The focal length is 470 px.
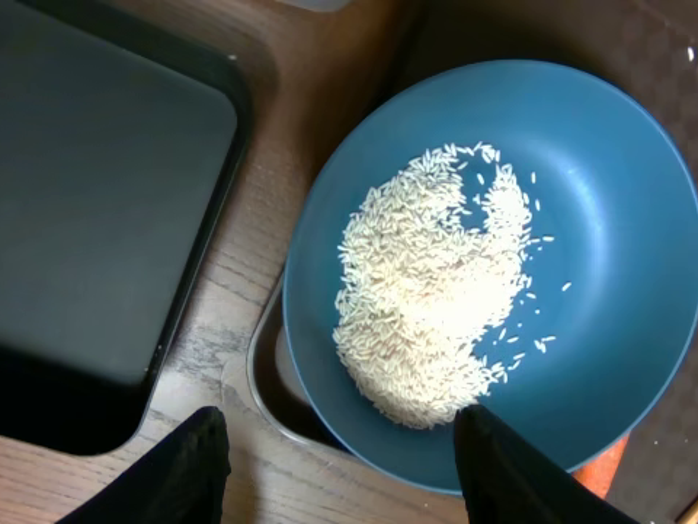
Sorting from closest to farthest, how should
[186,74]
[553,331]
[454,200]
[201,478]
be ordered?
[201,478] < [186,74] < [454,200] < [553,331]

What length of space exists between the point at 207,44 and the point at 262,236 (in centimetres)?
9.5

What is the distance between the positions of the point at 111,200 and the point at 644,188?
10.17 inches

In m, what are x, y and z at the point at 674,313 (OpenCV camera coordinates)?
(0.161, 0.026, 0.234)

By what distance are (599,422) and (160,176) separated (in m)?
0.252

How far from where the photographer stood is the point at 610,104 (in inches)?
8.25

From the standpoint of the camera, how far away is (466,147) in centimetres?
24.1

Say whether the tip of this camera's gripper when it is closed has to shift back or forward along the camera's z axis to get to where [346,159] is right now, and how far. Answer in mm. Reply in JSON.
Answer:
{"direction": "forward", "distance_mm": 105}

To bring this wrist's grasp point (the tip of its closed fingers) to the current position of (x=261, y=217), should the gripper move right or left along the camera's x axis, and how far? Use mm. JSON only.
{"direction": "left", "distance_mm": 42}

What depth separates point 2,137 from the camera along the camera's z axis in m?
0.214

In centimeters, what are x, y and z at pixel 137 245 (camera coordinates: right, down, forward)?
(-10.5, -0.8, 23.2)

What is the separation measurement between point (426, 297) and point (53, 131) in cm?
19.9

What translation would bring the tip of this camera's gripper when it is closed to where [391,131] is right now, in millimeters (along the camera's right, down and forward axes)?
(21, -92, 117)

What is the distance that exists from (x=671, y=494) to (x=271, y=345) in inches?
11.04

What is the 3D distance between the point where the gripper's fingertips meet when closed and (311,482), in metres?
0.200

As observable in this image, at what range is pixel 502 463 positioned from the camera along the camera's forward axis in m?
0.070

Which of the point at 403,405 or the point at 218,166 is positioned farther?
the point at 403,405

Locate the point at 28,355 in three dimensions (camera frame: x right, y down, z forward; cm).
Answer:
(-16.2, 4.7, 23.4)

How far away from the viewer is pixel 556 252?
0.855 ft

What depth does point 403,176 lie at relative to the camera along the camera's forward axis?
0.784ft

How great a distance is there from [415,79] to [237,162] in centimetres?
9.8

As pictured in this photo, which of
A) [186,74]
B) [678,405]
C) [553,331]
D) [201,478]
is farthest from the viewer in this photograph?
[678,405]

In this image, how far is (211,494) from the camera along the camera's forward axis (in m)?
0.086

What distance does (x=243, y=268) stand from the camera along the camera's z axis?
0.243m

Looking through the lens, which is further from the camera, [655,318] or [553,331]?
[553,331]

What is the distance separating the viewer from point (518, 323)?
0.265 meters

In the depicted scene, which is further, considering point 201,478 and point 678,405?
point 678,405
